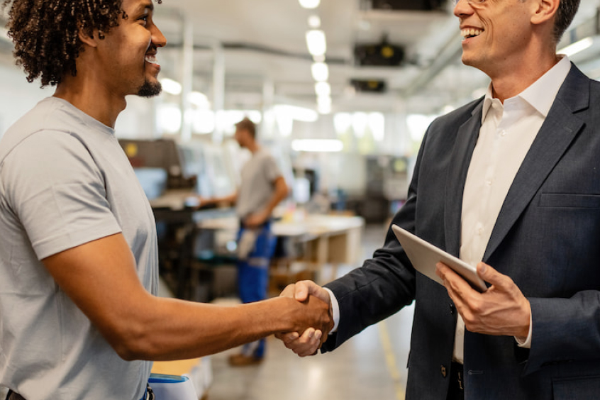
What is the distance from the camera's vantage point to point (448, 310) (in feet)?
4.86

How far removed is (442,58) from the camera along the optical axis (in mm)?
10444

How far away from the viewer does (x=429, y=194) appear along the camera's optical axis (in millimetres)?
1627

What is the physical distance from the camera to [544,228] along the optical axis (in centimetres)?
129

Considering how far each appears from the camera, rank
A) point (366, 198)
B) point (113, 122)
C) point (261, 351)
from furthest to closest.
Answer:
point (366, 198), point (261, 351), point (113, 122)

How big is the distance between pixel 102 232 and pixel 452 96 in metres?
15.2

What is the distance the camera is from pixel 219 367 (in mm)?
5360

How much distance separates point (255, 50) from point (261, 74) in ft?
11.6

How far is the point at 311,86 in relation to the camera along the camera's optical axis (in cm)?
1845

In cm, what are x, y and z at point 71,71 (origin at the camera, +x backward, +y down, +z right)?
(-133, -28, -50)

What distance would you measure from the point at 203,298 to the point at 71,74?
225 inches

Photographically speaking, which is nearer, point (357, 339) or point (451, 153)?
point (451, 153)

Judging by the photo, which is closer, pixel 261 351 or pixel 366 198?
pixel 261 351

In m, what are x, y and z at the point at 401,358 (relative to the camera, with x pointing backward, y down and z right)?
(-5.73, 1.49, 0.96)

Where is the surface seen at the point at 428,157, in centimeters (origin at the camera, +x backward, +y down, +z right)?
(-170, -12, 37)

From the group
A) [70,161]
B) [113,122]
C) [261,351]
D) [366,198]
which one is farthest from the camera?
[366,198]

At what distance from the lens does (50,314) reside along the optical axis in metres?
1.21

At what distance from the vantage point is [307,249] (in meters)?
8.86

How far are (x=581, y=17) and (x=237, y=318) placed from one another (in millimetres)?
10935

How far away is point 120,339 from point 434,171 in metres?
0.91

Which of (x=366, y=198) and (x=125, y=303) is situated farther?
(x=366, y=198)

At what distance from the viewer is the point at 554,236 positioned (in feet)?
4.21

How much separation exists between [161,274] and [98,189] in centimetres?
549
